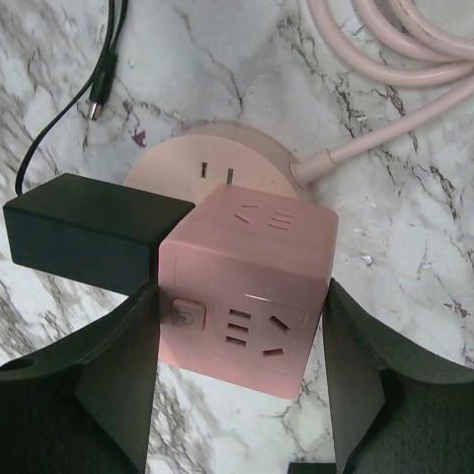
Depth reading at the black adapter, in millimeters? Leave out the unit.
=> 155
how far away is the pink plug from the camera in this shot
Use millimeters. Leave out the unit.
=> 126
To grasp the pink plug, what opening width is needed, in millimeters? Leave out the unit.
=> 57
